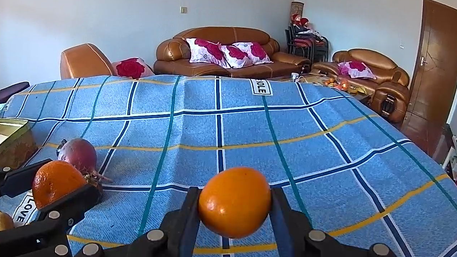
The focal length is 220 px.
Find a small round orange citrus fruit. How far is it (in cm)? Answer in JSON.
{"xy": [234, 205], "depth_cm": 9.6}
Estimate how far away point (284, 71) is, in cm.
285.6
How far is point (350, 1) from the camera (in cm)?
302.8
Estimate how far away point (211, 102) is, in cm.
36.7
